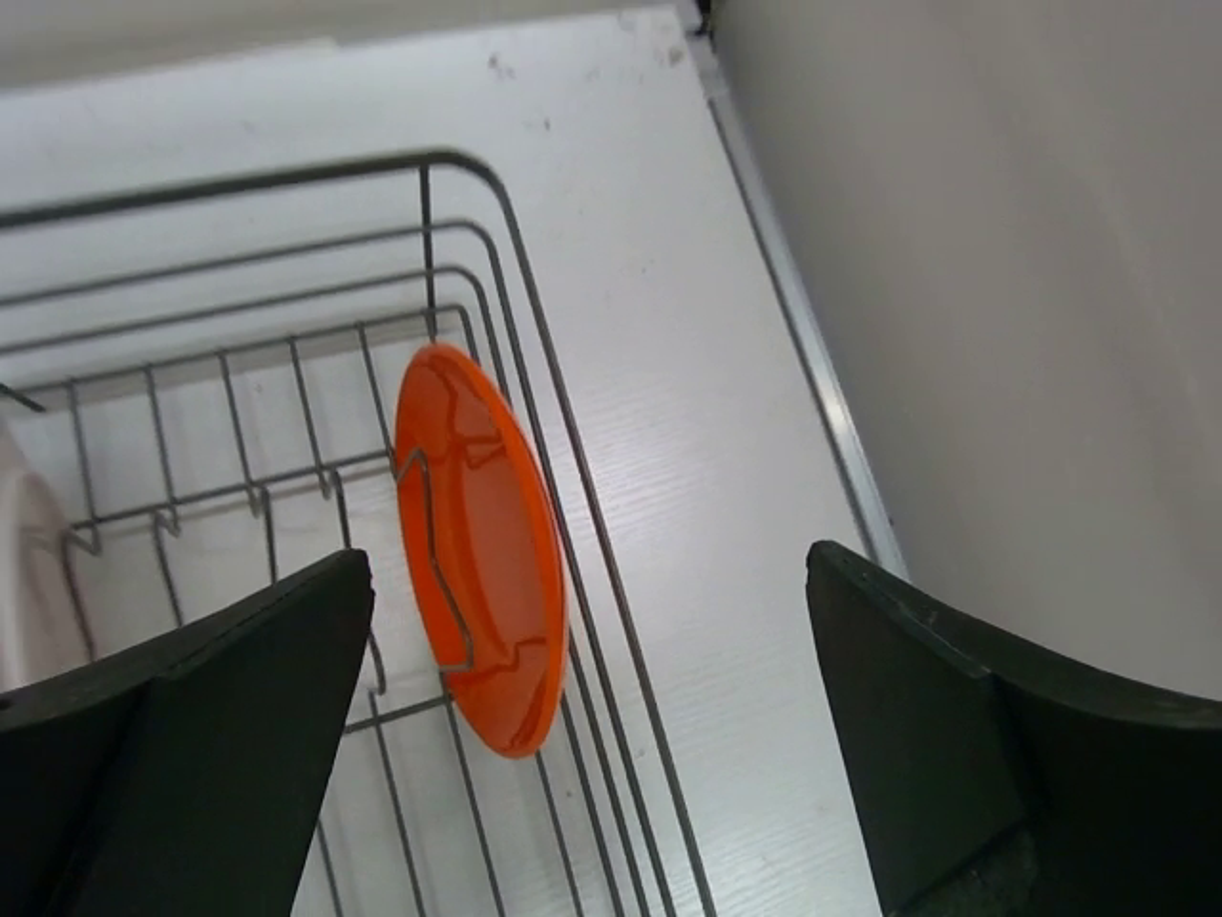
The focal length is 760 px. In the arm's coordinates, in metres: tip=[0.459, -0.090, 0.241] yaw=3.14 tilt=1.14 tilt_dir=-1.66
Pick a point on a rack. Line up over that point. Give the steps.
Rack: pixel (638, 845)
Spot straight below the gripper: (556, 592)
Error right in the image ≈ 0.050 m
Error up in the image ≈ -0.100 m
Image right, in the arm's axes = (cos(yaw), sin(yaw)) = (cos(3.14), sin(3.14)) = (-1.000, 0.002)
Image up, in the arm's axes = (-sin(yaw), cos(yaw)) = (-0.002, -1.000)
Move = error right × image right + error up × image up = 0.050 × (-1.000, 0.002) + (-0.100) × (-0.002, -1.000) = (-0.050, 0.100) m
Goal = tip + move = (0.459, -0.090) + (-0.050, 0.100) = (0.409, 0.010) m
Distance to move = √((-0.050)² + 0.100²) = 0.112 m
Lined up before the move (within 0.02 m)? 0.112 ≥ 0.02, so no
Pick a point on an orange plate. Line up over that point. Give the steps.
Orange plate: pixel (493, 524)
Spot straight below the gripper: (556, 592)
Error right in the image ≈ -0.018 m
Error up in the image ≈ 0.024 m
Image right, in the arm's axes = (cos(yaw), sin(yaw)) = (cos(3.14), sin(3.14)) = (-1.000, 0.002)
Image up, in the arm's axes = (-sin(yaw), cos(yaw)) = (-0.002, -1.000)
Move = error right × image right + error up × image up = -0.018 × (-1.000, 0.002) + 0.024 × (-0.002, -1.000) = (0.018, -0.024) m
Goal = tip + move = (0.459, -0.090) + (0.018, -0.024) = (0.477, -0.114) m
Distance to move = √(0.018² + (-0.024)²) = 0.030 m
Lined up before the move (within 0.02 m)? 0.030 ≥ 0.02, so no
